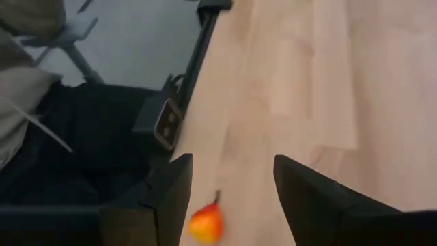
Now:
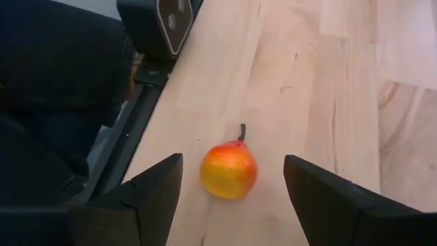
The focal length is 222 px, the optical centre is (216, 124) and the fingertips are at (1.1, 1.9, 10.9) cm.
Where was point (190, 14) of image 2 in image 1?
[179, 118]
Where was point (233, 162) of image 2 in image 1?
[206, 222]
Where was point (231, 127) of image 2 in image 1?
[210, 193]
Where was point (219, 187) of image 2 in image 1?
[201, 238]
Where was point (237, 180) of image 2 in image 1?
[211, 232]
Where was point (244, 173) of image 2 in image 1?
[214, 228]
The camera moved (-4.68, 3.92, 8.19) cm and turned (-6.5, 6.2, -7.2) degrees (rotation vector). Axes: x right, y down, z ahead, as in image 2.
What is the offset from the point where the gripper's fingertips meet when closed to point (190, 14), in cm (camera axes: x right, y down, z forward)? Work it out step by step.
In image 1: (179, 118)
Lens distortion: small
Corrected for the turn = (179, 118) rotated by (6.5, -6.2, 7.2) degrees = (156, 86)
Disparity in y = 86 - 14 = 72 px
Pixels from centre = 86 - 124 = -38 px
Depth = (focal length * move down - pixels from centre * move ahead) / disparity = (222 * 3.92 - (-38) * 8.19) / 72 = (870.24 - (-311.22)) / 72 = 1181.46 / 72 = 16.4 cm
Right of the camera = (x - centre x) * depth / focal length = (190 - 216) * 16.4 / 222 = -1.9 cm
Down from the camera = (y - centre y) * depth / focal length = (14 - 124) * 16.4 / 222 = -8.1 cm
Offset = (right, down, depth) - fingertips = (-1.9, -8.1, 16.4) - (1.1, 1.9, 10.9) = (-3.0, -10.0, 5.5) cm
Between the fingers? no
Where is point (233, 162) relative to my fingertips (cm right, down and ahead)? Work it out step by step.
In image 1: (206, 222)
Lens distortion: small
Corrected for the turn = (206, 222) rotated by (6.5, -6.2, 7.2) degrees = (172, 191)
Disparity in x = 172 - 233 = -61 px
Pixels from centre = 172 - 216 = -44 px
Depth = (focal length * move right - pixels from centre * move ahead) / disparity = (222 * (-4.68) - (-44) * 8.19) / (-61) = (-1038.96 - (-360.36)) / (-61) = -678.6 / (-61) = 11.1 cm
Right of the camera = (x - centre x) * depth / focal length = (233 - 216) * 11.1 / 222 = 0.8 cm
Down from the camera = (y - centre y) * depth / focal length = (162 - 124) * 11.1 / 222 = 1.9 cm
Offset = (right, down, depth) - fingertips = (0.8, 1.9, 11.1) - (1.1, 1.9, 10.9) = (-0.3, 0.0, 0.2) cm
Between the fingers? yes
